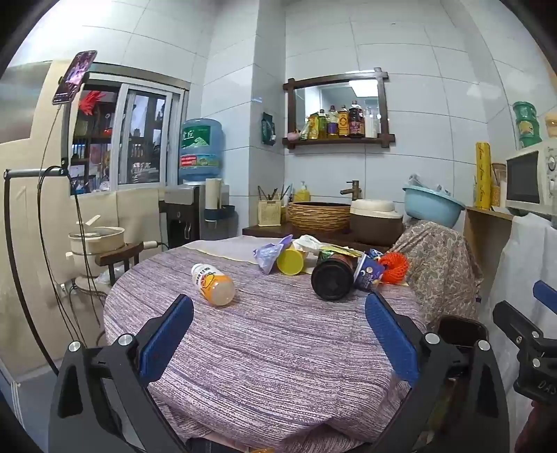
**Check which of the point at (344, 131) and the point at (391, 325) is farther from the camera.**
The point at (344, 131)

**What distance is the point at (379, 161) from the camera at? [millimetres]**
1192 mm

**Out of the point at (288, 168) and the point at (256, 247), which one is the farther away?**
The point at (288, 168)

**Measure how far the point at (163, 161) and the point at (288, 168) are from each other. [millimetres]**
901 mm

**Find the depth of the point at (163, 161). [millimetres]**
1235 mm

